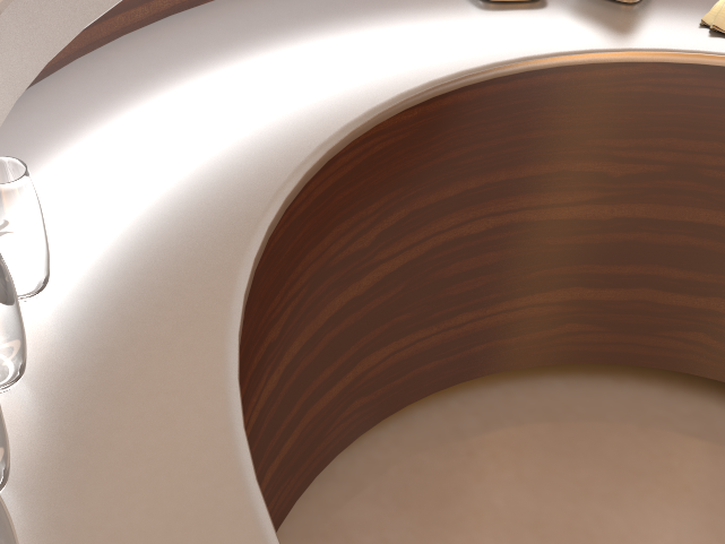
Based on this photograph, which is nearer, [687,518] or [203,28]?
[203,28]

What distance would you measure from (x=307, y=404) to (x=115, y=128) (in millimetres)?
564

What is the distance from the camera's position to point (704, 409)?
215cm

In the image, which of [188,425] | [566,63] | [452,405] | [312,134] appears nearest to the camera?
[188,425]

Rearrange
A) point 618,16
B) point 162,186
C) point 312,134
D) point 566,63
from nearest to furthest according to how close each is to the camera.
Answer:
point 162,186 < point 312,134 < point 566,63 < point 618,16

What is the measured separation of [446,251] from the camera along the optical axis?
1760 mm

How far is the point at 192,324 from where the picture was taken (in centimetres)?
103

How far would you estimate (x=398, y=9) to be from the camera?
1670mm

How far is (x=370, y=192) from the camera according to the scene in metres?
1.51

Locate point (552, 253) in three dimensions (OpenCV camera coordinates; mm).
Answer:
(362, -35, 1894)

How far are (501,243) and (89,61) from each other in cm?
78

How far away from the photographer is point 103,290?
1.06m

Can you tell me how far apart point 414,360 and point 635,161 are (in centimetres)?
55

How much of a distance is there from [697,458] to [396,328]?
74 centimetres

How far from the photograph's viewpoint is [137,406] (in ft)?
3.08

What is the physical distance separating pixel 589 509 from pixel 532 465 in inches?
5.7

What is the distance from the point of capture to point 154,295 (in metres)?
1.06

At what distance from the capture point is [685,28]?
172 centimetres

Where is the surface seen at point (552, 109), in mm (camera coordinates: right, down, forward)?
(320, -274, 1675)

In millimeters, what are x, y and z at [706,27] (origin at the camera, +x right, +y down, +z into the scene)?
(602, -428, 1730)

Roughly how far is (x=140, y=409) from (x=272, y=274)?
0.40 metres

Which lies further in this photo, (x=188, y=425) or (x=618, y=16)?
(x=618, y=16)

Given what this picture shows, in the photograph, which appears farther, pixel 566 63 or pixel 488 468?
pixel 488 468
